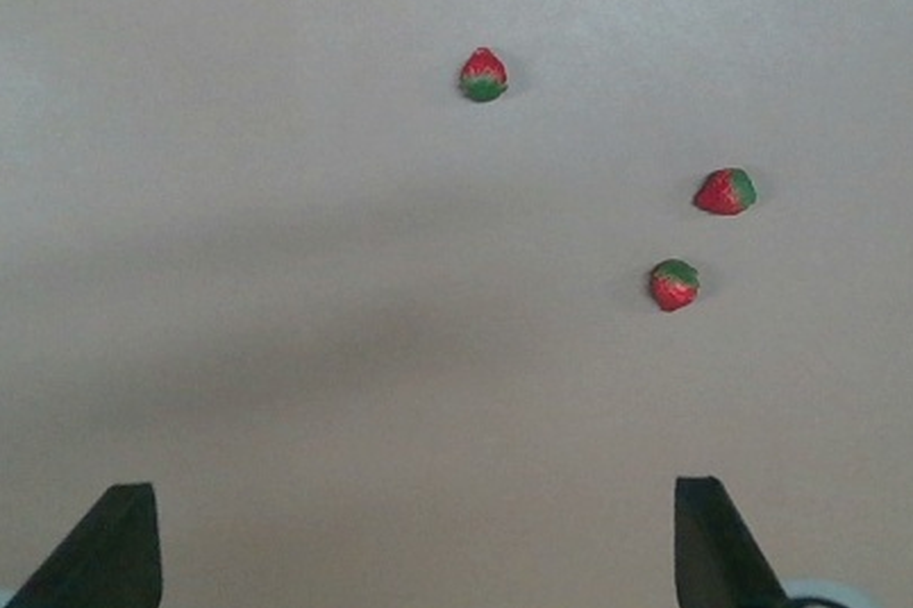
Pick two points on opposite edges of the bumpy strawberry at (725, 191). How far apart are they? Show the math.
Real size ≈ 3.8 cm
Endpoints: (698, 191), (755, 191)
Apparent size = 755 − 698 = 57 px
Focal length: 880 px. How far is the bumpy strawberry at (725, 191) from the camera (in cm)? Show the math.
Depth = focal length × real size / apparent size = 880 × 3.8 / 57 = 58.7 cm
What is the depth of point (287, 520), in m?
0.658
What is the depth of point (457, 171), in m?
0.624
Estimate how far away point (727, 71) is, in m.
0.612
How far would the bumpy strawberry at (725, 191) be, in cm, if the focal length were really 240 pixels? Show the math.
Depth = focal length × real size / apparent size = 240 × 3.8 / 57 = 16.0 cm
